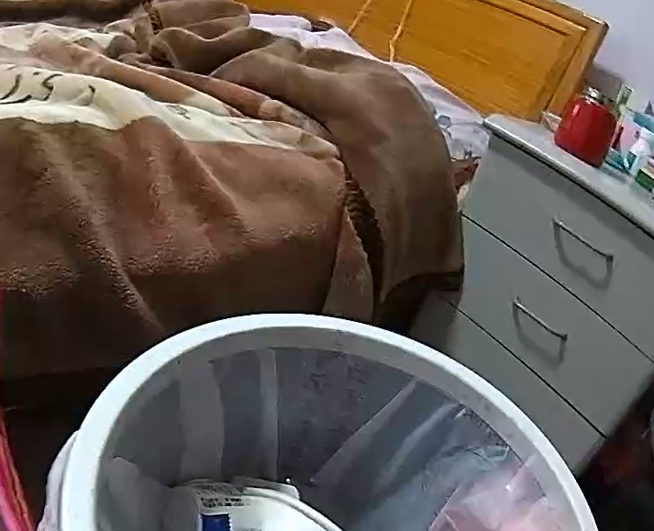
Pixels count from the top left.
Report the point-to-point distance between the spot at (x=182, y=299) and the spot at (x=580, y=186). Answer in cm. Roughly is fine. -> 54 centimeters.
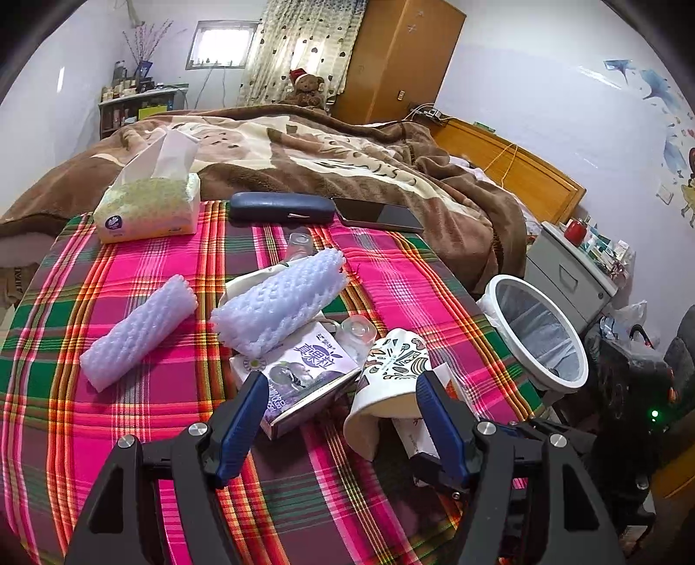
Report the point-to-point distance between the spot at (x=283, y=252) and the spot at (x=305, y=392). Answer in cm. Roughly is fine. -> 19 centimeters.
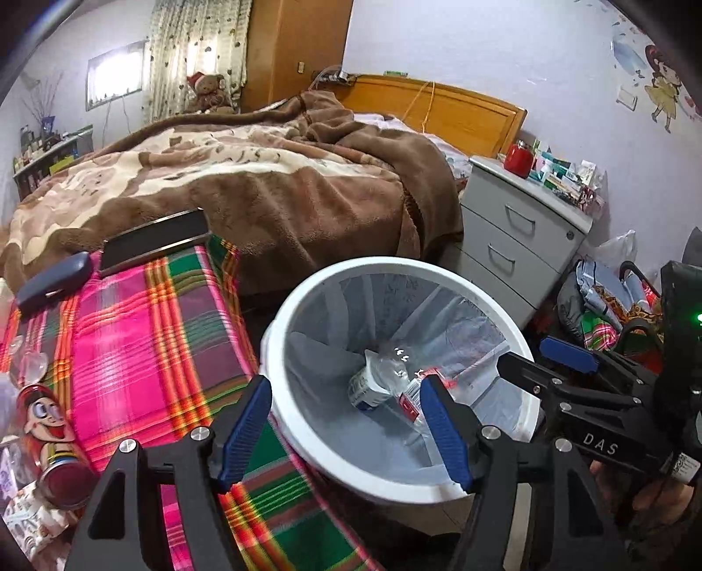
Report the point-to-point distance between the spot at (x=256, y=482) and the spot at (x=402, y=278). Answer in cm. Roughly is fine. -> 25 centimeters.
